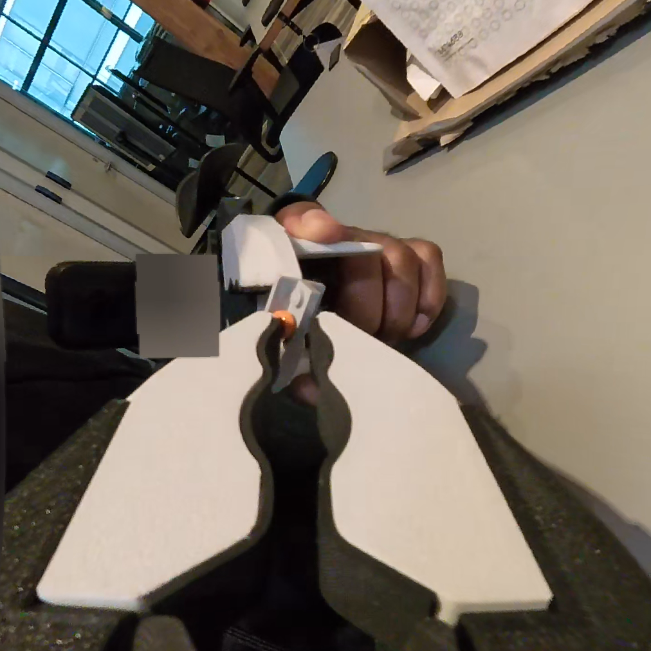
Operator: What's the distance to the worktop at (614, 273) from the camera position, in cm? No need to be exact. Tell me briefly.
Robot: Roughly 23 centimeters.
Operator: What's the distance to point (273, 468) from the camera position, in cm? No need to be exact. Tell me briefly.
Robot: Roughly 32 centimeters.
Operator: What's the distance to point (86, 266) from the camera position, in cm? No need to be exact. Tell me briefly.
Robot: Roughly 25 centimeters.
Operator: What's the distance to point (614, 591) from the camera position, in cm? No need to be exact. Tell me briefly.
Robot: Roughly 7 centimeters.
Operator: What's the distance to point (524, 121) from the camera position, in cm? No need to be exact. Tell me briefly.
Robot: Roughly 34 centimeters.
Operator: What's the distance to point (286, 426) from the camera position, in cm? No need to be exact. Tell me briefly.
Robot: Roughly 32 centimeters.
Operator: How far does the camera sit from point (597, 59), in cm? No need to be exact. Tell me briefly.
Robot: Depth: 31 centimeters.
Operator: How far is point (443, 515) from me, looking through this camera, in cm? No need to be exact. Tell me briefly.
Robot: 7 centimeters.
